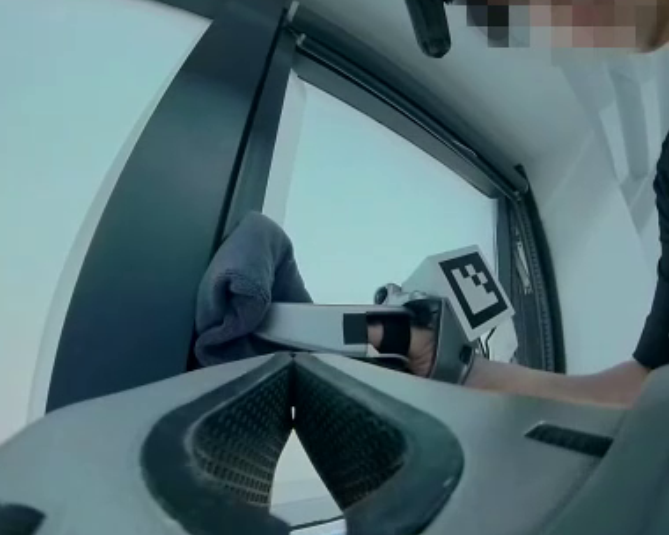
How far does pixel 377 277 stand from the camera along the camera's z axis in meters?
0.501

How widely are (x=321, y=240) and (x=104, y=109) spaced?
0.391 meters

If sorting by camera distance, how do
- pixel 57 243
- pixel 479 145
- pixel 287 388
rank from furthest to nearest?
pixel 479 145
pixel 57 243
pixel 287 388

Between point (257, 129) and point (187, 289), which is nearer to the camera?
point (187, 289)

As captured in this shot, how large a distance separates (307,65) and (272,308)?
0.443 metres

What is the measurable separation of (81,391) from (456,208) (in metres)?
0.756

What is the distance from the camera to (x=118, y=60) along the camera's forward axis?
24.7cm

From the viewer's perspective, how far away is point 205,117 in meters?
0.184

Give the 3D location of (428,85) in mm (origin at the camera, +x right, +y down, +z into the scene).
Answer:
(237, -415, 530)

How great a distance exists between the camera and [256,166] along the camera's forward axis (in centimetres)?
23.3

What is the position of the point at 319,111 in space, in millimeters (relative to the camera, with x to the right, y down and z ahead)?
(-21, -295, 450)

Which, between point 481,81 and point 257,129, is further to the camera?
point 481,81

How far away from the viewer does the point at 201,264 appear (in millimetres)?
169

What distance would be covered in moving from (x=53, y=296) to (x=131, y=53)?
1.259ft

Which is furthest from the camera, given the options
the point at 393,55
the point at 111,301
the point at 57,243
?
the point at 393,55

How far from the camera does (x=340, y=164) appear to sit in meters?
0.471

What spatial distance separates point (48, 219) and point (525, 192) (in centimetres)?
109.6

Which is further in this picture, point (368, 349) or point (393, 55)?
point (393, 55)

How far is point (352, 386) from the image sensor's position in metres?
0.087

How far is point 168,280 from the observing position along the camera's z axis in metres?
0.153

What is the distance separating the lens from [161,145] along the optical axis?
0.158 m

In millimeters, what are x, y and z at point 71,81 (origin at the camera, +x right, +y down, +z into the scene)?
(-372, -257, 207)

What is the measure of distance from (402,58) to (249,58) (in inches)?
16.10
